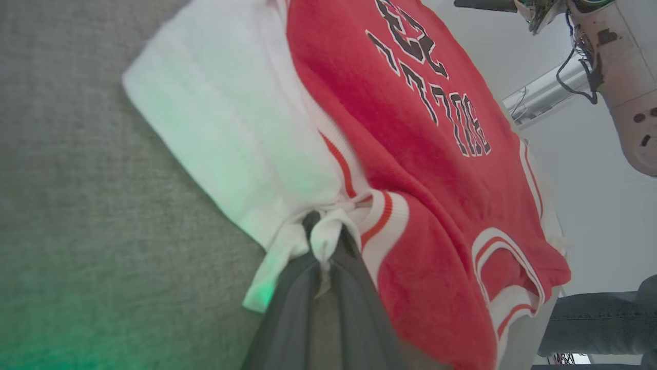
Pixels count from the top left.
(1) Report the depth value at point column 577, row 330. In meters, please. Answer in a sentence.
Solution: From where the picture was taken, point column 577, row 330 is about 0.468 m away.
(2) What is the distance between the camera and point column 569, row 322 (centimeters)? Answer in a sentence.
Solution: In camera coordinates, point column 569, row 322 has a depth of 48.0 cm.
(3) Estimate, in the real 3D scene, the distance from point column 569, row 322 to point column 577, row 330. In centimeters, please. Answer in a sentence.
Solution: As the crow flies, point column 569, row 322 to point column 577, row 330 is 1.7 cm.
